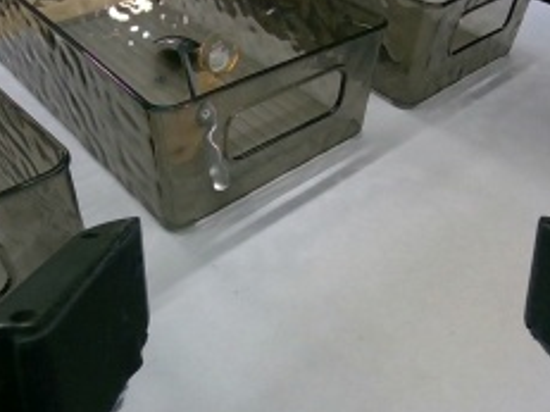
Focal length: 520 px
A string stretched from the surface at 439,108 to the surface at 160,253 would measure 22.6 cm.
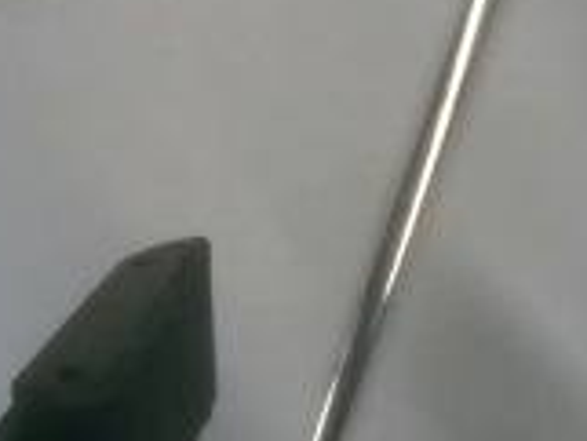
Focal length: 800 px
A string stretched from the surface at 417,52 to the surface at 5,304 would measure 9.1 cm.
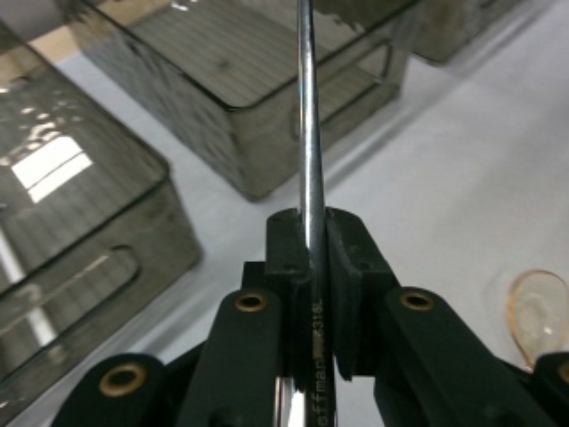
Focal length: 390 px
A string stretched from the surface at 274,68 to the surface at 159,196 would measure 19.7 cm.
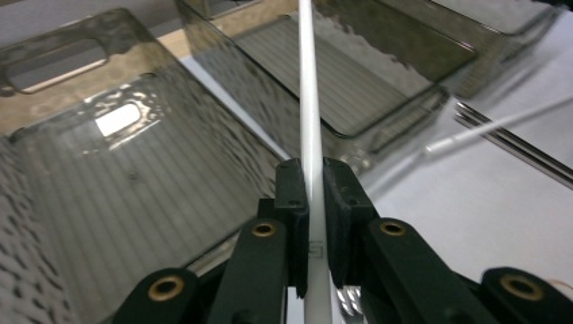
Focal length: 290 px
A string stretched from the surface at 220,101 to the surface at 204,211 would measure 9.0 cm.
